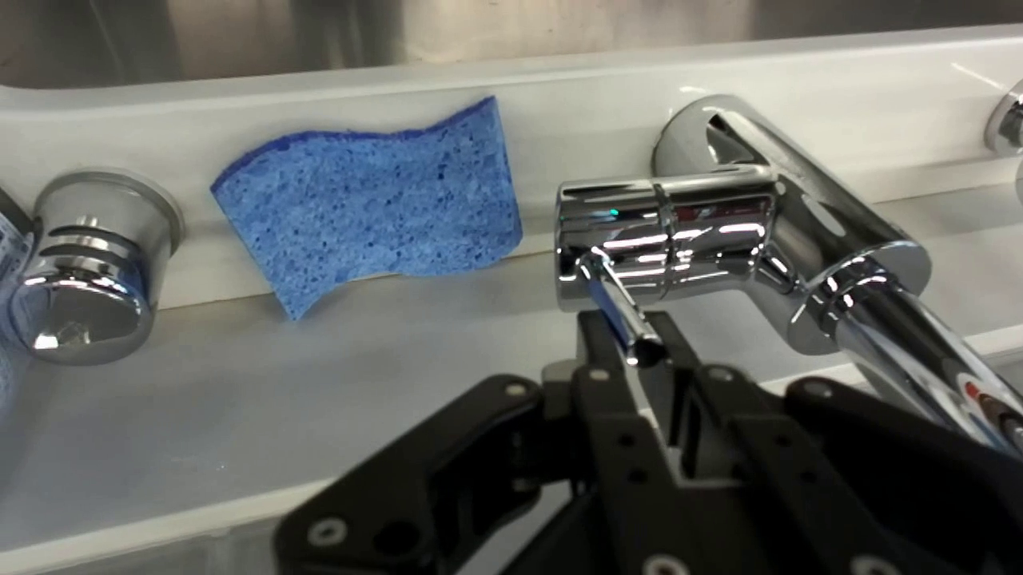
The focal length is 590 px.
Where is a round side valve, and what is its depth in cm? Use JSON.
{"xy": [615, 228], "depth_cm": 19.8}
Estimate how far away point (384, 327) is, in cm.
25.2
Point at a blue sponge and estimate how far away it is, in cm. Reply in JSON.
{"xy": [376, 191], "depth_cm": 22.5}
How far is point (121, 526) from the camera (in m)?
0.19
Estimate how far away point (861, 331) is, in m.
0.19
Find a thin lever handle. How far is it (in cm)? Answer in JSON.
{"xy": [615, 303], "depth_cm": 17.5}
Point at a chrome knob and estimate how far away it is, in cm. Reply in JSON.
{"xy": [87, 263], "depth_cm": 18.2}
